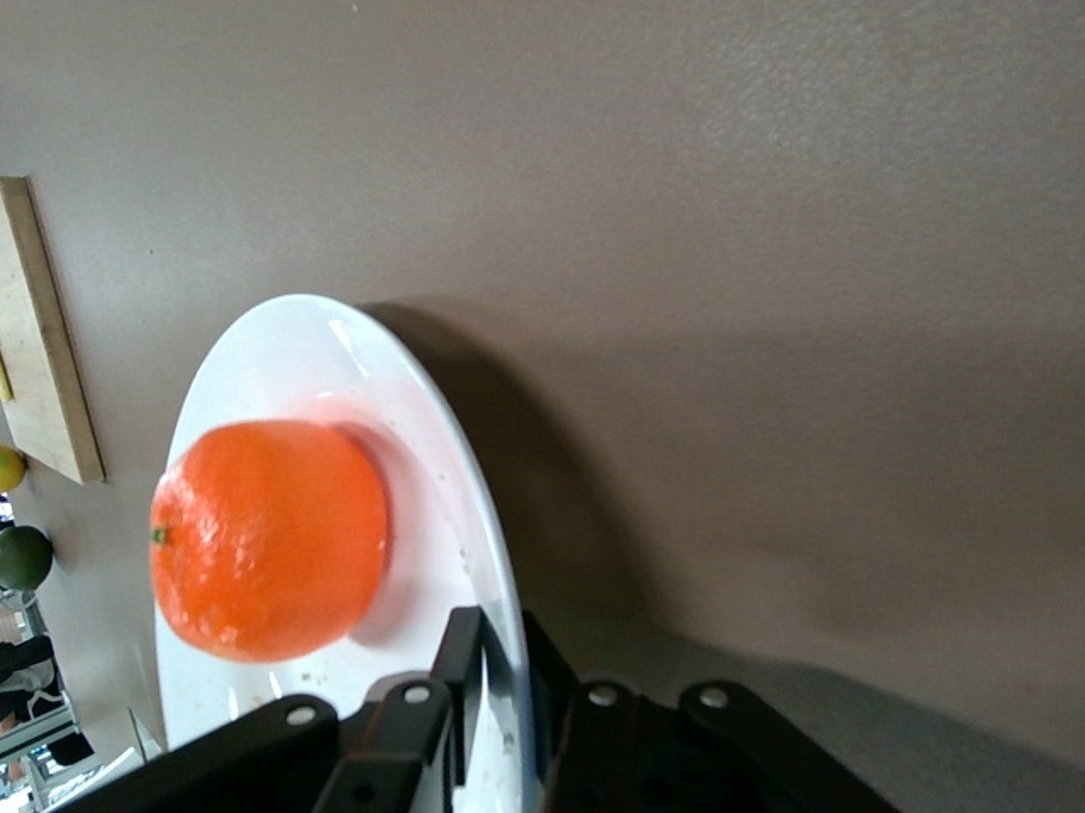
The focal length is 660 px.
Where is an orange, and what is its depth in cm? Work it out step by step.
Pixel: (268, 515)
Edges: (269, 420), (269, 661)
Size in pixels = 661 - 420 = 241 px
Actual size: about 6.6 cm
Depth = focal length * actual size / size in pixels = 660 * 6.6 / 241 = 18.1 cm
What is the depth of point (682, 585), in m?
0.14
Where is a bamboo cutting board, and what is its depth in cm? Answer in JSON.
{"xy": [46, 414], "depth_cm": 55.8}
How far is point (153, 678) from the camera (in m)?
0.58
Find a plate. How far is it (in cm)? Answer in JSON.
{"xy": [307, 356], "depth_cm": 19.2}
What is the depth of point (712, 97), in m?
0.12
